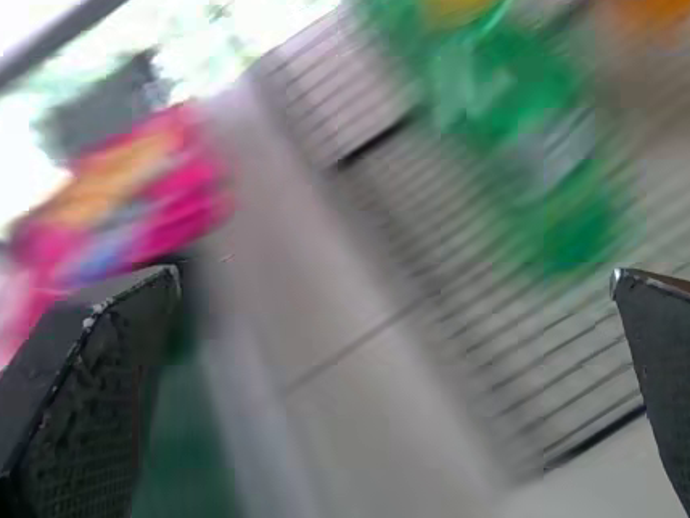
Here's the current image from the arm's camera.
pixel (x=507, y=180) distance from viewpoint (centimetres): 24.9
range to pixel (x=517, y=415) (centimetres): 26.9
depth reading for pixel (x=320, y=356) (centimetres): 33.7
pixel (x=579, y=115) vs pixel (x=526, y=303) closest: pixel (x=579, y=115)
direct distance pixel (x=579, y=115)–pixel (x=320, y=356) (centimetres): 17.6
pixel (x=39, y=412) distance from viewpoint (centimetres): 6.1
